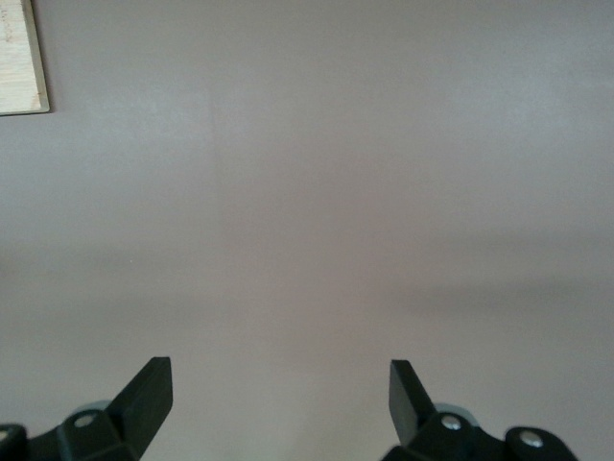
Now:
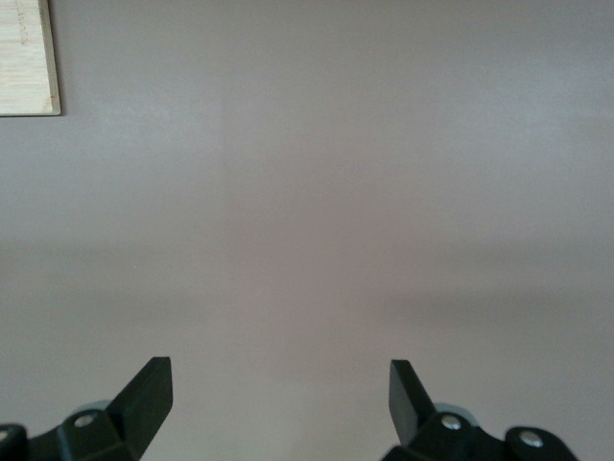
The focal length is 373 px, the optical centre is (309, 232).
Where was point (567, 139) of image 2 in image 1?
[566, 112]
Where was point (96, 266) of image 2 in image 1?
[92, 262]
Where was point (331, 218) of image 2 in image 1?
[325, 204]
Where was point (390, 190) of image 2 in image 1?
[384, 173]
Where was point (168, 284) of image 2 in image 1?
[164, 278]
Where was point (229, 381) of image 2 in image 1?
[230, 374]
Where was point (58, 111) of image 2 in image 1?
[46, 108]
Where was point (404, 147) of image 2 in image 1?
[396, 128]
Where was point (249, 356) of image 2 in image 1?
[249, 348]
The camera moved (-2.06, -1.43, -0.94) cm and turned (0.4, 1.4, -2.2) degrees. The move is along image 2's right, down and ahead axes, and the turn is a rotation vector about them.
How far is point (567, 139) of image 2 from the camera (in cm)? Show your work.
Match in image 1: (566, 112)
Lens distortion: small
Corrected for the turn = (566, 112) rotated by (-0.4, -1.4, 2.2) degrees = (557, 126)
Shift in y = 126 - 139 = -13 px
Pixels from centre = 126 - 232 = -106 px
Depth = (focal length · move down - pixels from centre · move ahead) / shift = (373 · (-1.43) - (-106) · (-0.94)) / (-13) = (-533.39 - 99.64) / (-13) = -633.03 / (-13) = 48.7 cm
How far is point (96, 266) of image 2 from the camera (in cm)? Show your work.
Match in image 1: (92, 262)
Lens distortion: small
Corrected for the turn = (92, 262) rotated by (-0.4, -1.4, 2.2) degrees = (78, 256)
Shift in x = 78 - 96 = -18 px
Pixels from centre = 78 - 309 = -231 px
Depth = (focal length · move right - pixels from centre · move ahead) / shift = (373 · (-2.06) - (-231) · (-0.94)) / (-18) = (-768.38 - 217.14) / (-18) = -985.52 / (-18) = 54.8 cm
